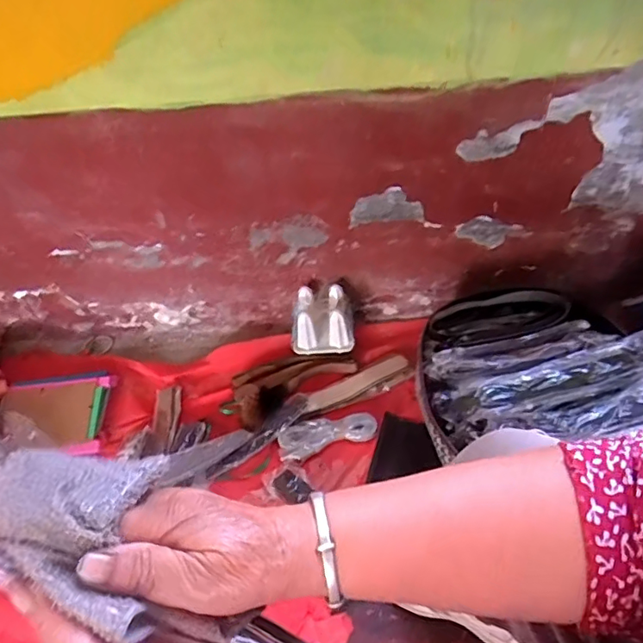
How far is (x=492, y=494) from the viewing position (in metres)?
0.296

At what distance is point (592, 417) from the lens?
0.731 metres

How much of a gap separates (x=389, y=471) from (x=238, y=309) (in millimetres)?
477

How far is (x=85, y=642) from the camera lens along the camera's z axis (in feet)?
0.731

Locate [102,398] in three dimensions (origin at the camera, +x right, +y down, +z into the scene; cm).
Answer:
(-43.0, 15.1, 102.5)

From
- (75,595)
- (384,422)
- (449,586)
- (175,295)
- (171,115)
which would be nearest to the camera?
(75,595)

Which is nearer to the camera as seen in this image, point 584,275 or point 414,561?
point 414,561

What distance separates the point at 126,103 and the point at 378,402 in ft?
2.218

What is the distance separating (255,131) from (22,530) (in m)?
0.761

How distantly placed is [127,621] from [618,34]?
36.62 inches

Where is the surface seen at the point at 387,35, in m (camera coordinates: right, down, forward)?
(0.097, -0.420, 0.770)

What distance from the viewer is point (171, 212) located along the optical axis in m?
0.964

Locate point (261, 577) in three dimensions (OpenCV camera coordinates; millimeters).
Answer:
(-29, 124, 254)

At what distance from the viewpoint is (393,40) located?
77.5 cm

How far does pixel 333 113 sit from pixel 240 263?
0.356 m

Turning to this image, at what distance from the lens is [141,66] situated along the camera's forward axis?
2.604ft

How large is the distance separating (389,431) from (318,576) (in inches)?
28.04

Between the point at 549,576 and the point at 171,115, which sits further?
the point at 171,115

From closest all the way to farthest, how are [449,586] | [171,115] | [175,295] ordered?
[449,586] < [171,115] < [175,295]

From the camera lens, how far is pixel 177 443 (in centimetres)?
92.7

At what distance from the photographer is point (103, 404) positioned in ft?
3.371

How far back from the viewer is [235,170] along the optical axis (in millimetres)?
929

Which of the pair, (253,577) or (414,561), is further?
(414,561)
